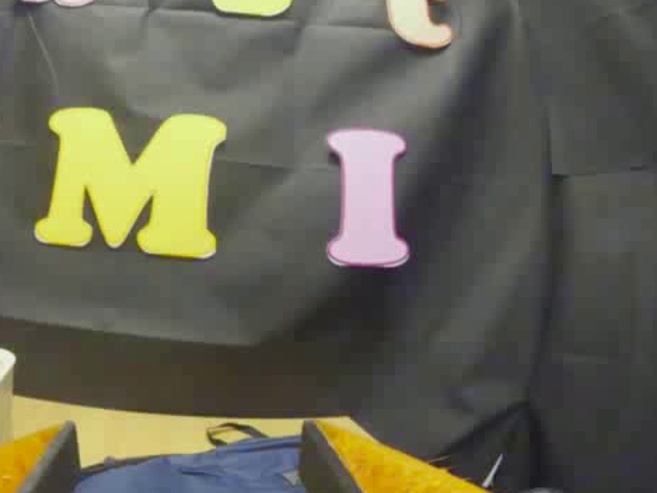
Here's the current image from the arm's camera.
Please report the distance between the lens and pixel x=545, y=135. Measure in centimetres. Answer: around 97.9 centimetres
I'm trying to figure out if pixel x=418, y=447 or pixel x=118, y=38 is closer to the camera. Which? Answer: pixel x=118, y=38
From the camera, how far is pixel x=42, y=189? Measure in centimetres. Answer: around 71.3 centimetres
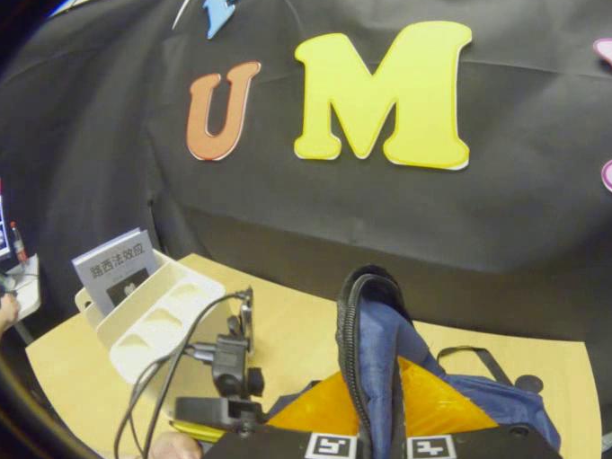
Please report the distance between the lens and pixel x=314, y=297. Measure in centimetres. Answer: around 67.0 centimetres
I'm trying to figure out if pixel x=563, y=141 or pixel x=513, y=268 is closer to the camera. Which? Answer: pixel x=563, y=141
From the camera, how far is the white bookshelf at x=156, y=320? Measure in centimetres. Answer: around 36.7 centimetres
